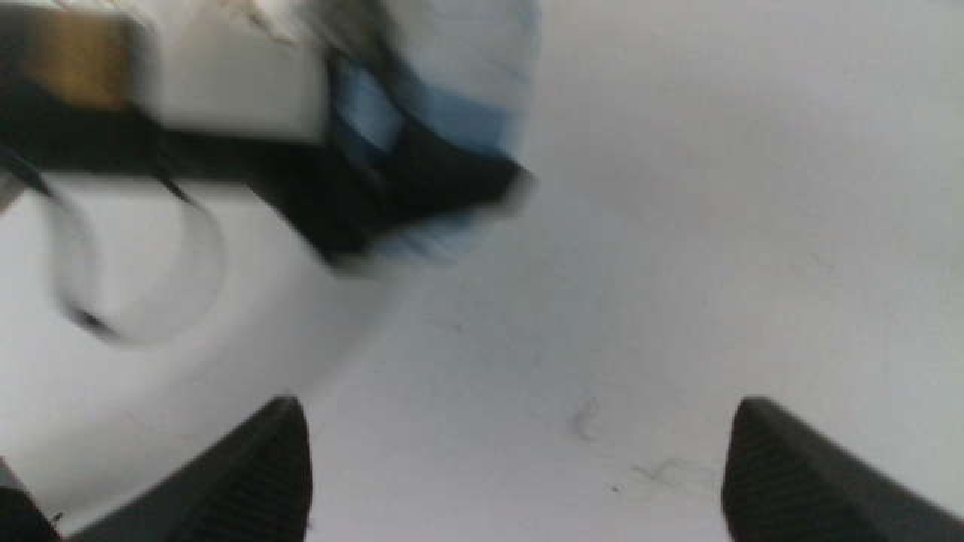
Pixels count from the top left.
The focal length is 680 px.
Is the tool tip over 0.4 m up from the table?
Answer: No
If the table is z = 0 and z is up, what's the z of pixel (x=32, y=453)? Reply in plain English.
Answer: It's 0.000 m up.
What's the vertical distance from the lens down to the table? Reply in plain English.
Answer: The camera is at 0.380 m.
